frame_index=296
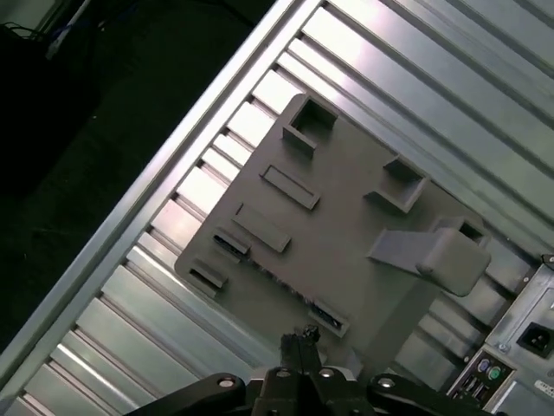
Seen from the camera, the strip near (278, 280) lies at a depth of 311 mm.
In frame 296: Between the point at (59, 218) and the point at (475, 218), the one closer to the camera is the point at (475, 218).
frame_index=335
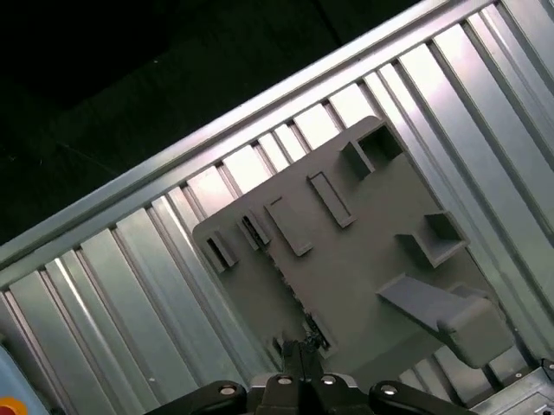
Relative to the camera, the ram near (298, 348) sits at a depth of 154 mm.
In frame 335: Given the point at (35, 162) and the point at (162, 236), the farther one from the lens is the point at (35, 162).
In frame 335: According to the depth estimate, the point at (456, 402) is 320 mm from the camera.
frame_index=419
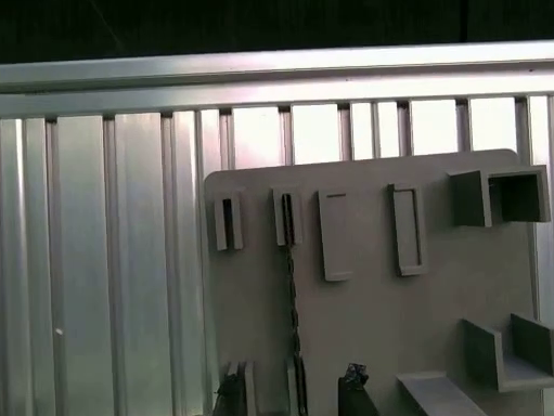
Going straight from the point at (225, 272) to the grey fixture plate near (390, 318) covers 111 mm.
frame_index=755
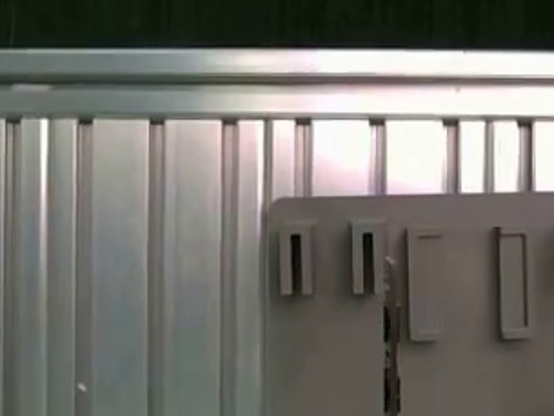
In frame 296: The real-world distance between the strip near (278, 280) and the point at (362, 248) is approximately 83 mm.
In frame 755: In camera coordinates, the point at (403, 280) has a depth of 372 mm.
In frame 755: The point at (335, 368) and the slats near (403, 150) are 122 mm apart.
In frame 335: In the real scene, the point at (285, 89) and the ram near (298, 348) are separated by 252 mm, point to point.
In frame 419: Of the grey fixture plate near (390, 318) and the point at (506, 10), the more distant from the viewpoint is the point at (506, 10).
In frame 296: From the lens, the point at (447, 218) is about 307 mm away.
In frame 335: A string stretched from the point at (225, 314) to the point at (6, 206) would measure 1165 mm.
